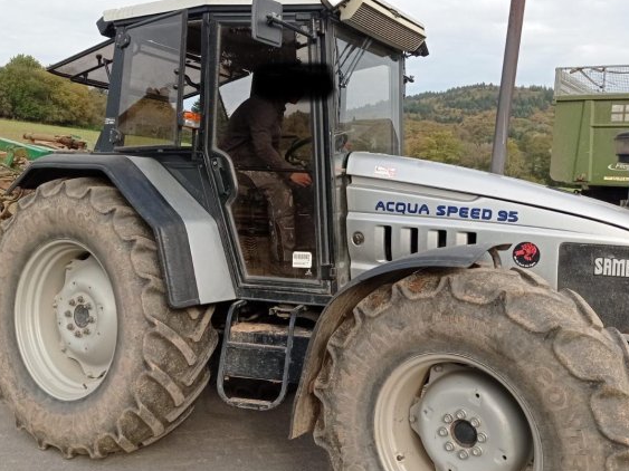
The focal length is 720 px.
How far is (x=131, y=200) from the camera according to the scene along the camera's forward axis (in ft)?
12.2

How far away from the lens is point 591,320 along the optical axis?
8.89 ft

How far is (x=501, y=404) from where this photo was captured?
2.90 metres

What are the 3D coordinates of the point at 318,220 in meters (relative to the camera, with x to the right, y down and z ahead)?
(0.02, -0.08, 3.69)

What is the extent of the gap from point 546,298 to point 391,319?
611 millimetres

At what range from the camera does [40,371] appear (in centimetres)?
417

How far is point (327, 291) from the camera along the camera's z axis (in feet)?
12.2

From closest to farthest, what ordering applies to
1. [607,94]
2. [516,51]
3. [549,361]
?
[549,361] → [516,51] → [607,94]

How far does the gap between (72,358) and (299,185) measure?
1761 millimetres

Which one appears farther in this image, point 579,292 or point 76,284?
point 76,284

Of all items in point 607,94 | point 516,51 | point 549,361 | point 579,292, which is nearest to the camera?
point 549,361

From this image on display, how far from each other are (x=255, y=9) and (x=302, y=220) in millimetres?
1107

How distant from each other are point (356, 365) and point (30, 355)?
2.21m

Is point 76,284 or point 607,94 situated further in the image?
point 607,94

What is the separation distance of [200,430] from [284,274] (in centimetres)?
123

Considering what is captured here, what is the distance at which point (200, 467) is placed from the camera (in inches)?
152

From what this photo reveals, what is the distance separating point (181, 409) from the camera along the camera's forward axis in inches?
145

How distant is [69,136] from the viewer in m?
6.80

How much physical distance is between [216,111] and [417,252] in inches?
52.4

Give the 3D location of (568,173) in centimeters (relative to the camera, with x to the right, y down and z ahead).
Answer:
(422, -104, 1218)

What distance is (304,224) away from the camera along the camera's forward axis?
3749mm

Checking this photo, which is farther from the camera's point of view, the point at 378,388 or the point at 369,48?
the point at 369,48

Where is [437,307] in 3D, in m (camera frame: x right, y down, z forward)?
(0.49, 0.29, 2.89)
